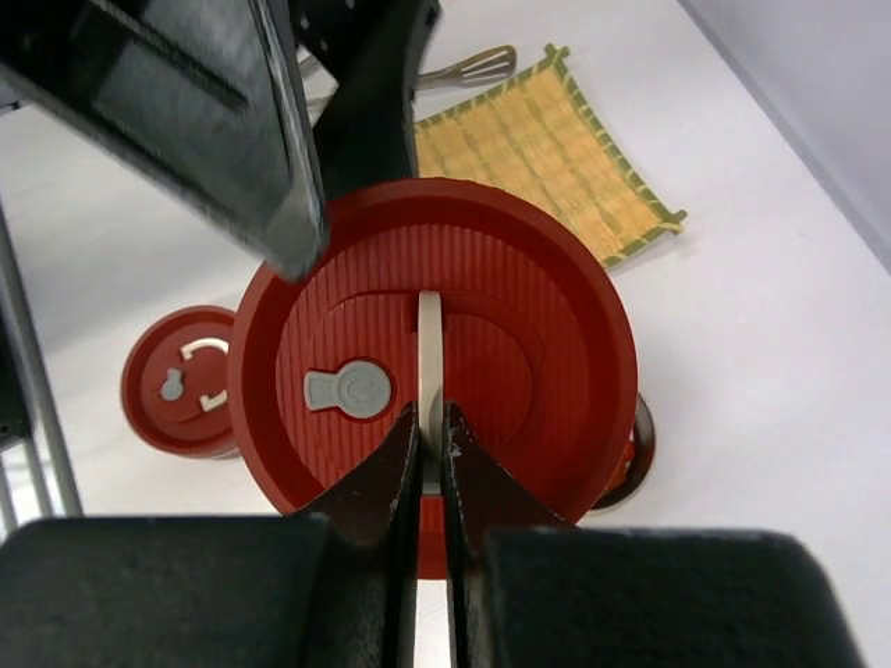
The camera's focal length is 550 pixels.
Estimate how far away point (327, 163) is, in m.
0.207
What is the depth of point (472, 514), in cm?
7.7
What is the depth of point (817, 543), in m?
0.409
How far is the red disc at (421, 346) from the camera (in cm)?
15.1
